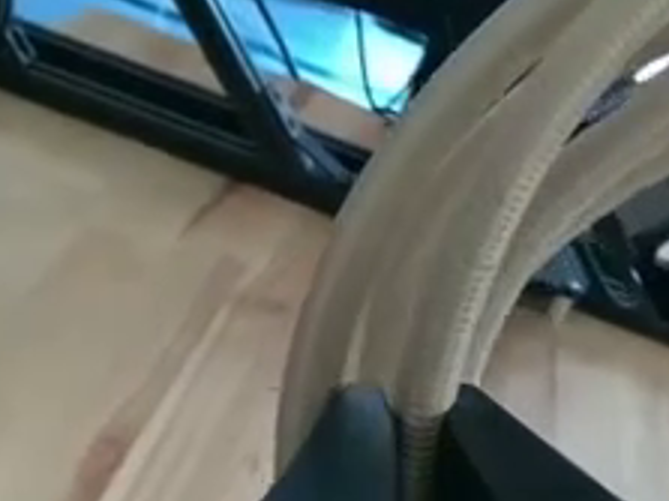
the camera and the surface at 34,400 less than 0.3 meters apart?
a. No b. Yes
a. No
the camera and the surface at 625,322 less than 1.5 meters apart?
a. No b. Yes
b. Yes
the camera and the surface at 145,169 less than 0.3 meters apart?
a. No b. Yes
a. No
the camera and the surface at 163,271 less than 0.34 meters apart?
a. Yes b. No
b. No
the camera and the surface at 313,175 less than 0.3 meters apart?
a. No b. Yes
a. No
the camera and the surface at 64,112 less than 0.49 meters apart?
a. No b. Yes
a. No
